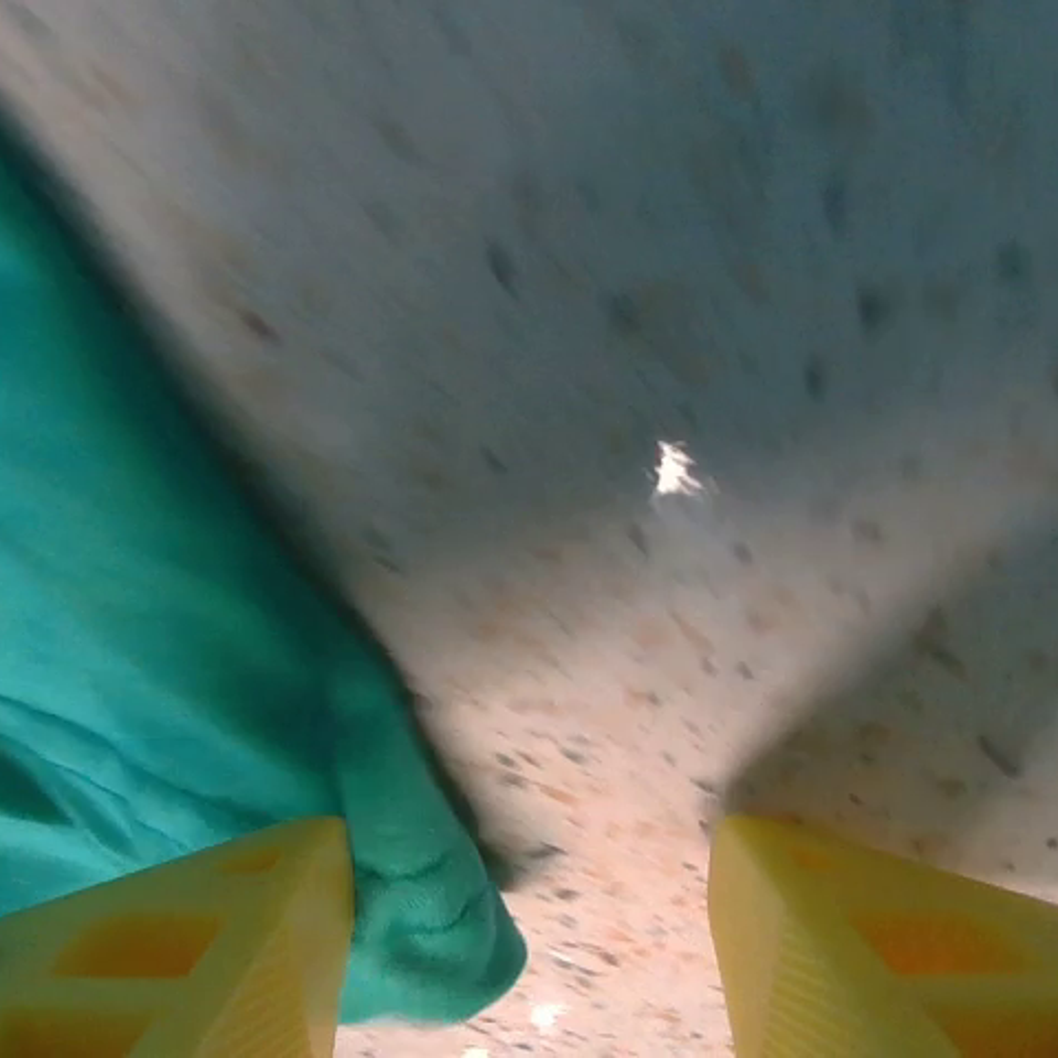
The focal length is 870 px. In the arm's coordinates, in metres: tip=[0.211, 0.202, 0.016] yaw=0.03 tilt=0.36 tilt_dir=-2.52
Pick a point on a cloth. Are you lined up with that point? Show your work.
Cloth: at (80, 677)
Where the gripper would land: (550, 795)
Error right in the picture ≈ -0.056 m
Error up in the picture ≈ 0.011 m
Picture right, in the arm's axes = (cos(yaw), sin(yaw)) = (cos(0.03), sin(0.03)) = (1.000, 0.030)
Picture up, in the arm's axes = (-sin(yaw), cos(yaw)) = (-0.030, 1.000)
Move = error right * picture right + error up * picture up = -0.056 * (1.000, 0.030) + 0.011 * (-0.030, 1.000) = (-0.056, 0.009) m
New position = tip + move = (0.211, 0.202) + (-0.056, 0.009) = (0.155, 0.211) m
Length of the move = sqrt((-0.056)^2 + 0.009^2) = 0.057 m
Lined up (within 0.02 m)? 0.057 >= 0.02, so no
